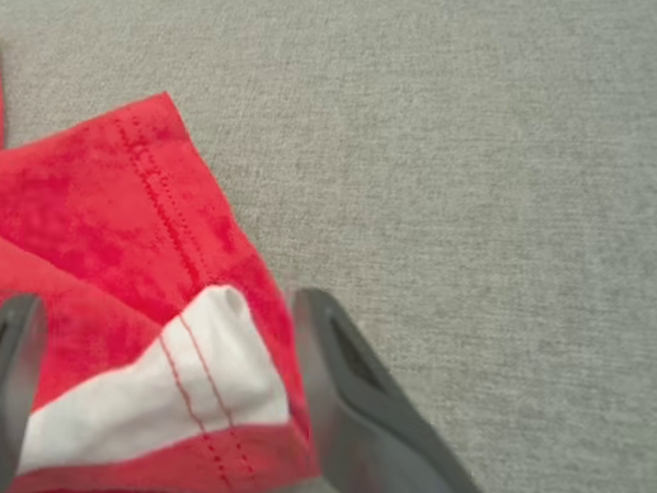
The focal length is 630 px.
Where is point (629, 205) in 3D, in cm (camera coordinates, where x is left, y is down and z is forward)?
(-7.7, -1.1, 19.4)

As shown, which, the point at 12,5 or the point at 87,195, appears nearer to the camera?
the point at 87,195

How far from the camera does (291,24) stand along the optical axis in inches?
10.62

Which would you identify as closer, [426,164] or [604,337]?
[604,337]

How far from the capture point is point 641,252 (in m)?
0.18

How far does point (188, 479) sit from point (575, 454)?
80mm

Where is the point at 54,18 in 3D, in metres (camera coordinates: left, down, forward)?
(0.136, -0.117, 0.297)

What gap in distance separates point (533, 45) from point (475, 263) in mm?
110

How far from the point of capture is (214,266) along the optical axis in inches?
6.29

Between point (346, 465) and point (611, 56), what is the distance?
8.04 inches

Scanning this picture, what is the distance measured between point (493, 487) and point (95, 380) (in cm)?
8.4

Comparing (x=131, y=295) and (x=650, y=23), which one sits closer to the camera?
(x=131, y=295)

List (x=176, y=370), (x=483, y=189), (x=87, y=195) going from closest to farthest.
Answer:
(x=176, y=370)
(x=87, y=195)
(x=483, y=189)

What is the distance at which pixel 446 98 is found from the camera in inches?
8.98

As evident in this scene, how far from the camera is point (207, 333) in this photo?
0.11m

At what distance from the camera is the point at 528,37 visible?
25.4cm

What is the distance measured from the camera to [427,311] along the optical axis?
6.62 inches

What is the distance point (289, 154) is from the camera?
20.9cm

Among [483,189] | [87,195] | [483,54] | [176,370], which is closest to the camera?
[176,370]

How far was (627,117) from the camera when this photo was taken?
0.719 ft

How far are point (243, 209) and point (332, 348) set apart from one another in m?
0.10

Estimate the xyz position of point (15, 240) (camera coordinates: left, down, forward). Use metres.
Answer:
(0.084, -0.002, 0.157)
